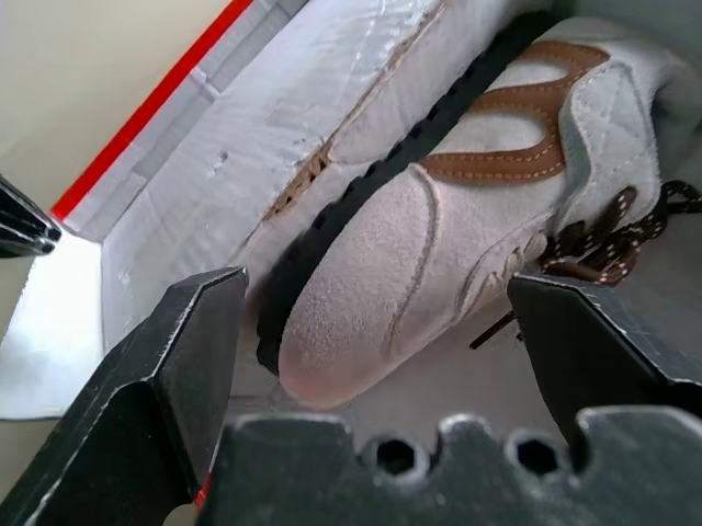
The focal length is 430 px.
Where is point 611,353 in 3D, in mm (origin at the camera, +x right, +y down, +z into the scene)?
(42, 14, 67)

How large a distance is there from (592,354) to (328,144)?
7.6cm

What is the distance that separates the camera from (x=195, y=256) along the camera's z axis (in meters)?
0.118

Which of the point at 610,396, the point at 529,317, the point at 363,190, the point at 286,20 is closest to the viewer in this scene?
the point at 610,396

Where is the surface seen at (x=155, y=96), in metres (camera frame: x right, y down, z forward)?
(-0.083, -0.072, 0.189)

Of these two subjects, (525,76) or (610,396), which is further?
(525,76)

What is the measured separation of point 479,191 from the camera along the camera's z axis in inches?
4.54

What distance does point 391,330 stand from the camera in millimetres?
114

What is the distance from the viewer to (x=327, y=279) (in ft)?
0.370

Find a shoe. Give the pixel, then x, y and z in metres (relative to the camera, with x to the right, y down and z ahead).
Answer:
[461,230], at (0.030, -0.008, 0.113)

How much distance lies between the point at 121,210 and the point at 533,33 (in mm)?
177

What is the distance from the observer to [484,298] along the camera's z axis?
119 millimetres

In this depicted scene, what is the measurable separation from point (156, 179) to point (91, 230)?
38 mm

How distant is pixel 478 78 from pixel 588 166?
4.6 cm

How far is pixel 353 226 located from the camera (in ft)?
0.380

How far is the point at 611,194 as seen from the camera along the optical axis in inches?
4.57

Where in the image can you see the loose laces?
(603, 235)

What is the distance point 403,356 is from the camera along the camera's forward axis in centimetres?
12.0

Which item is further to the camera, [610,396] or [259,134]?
[259,134]
